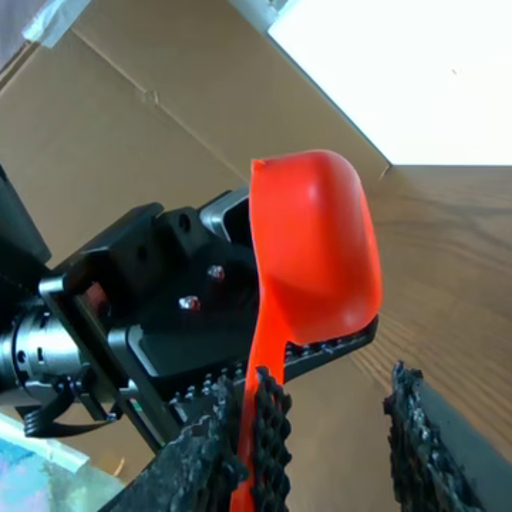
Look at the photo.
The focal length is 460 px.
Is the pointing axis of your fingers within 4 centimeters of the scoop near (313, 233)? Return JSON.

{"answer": true}

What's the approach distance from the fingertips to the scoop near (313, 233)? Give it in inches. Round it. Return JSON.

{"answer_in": 2}

